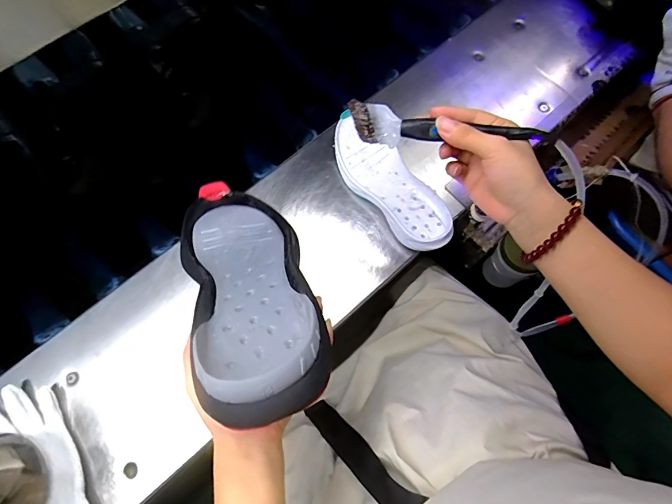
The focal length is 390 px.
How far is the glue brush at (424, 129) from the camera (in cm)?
34.1
